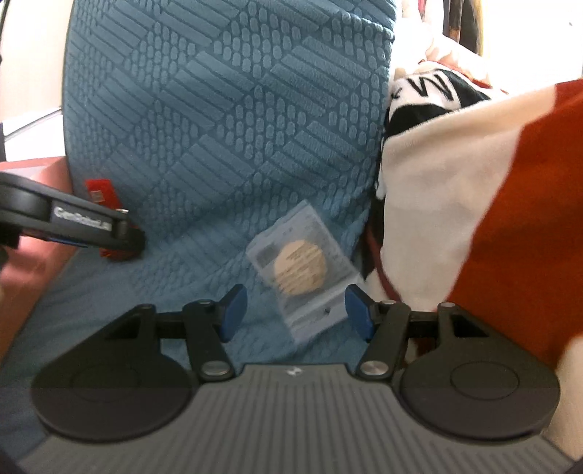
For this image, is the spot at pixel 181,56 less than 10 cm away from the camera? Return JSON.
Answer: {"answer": false}
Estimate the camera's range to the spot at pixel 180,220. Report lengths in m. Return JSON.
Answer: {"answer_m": 0.26}
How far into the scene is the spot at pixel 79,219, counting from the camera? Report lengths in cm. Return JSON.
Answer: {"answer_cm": 9}
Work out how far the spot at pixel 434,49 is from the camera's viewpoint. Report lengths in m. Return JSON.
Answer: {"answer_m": 0.31}
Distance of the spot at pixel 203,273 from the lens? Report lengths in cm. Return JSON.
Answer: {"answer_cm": 26}
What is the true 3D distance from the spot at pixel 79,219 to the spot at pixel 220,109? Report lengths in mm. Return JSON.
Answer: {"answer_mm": 161}
